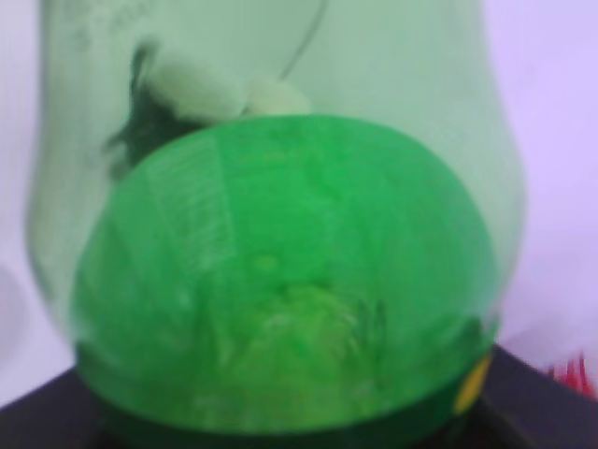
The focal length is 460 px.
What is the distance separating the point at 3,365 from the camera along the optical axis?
23.5cm

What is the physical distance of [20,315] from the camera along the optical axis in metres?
0.25

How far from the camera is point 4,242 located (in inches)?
10.51

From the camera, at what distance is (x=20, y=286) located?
0.26 m
